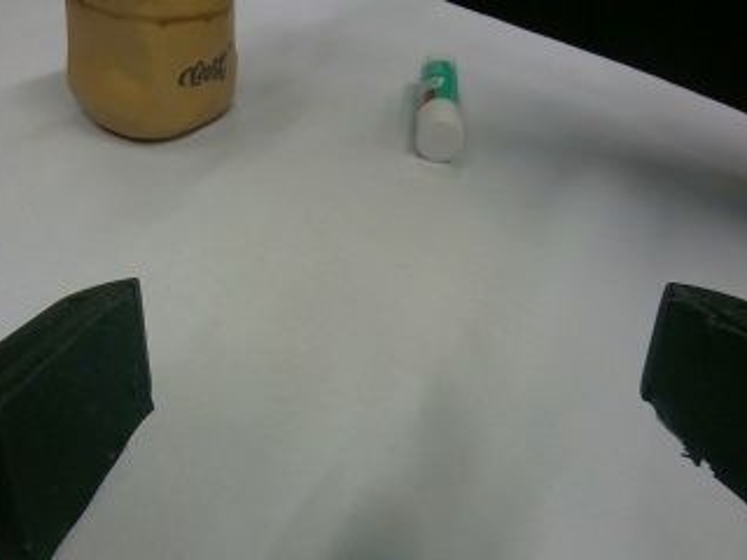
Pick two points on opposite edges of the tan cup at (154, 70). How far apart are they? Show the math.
Physical size ≈ 7.8 cm
Edges: (68, 70), (234, 70)
Size in pixels = 234 − 68 = 166 px
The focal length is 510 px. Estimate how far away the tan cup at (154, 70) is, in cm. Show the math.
Distance = focal length × physical size ÷ size in pixels = 510 × 7.8 ÷ 166 = 24.0 cm
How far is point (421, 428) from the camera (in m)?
0.170
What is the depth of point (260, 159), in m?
0.261
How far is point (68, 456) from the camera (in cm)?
6.6
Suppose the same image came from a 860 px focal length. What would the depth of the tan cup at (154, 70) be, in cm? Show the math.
Distance = focal length × physical size ÷ size in pixels = 860 × 7.8 ÷ 166 = 40.4 cm
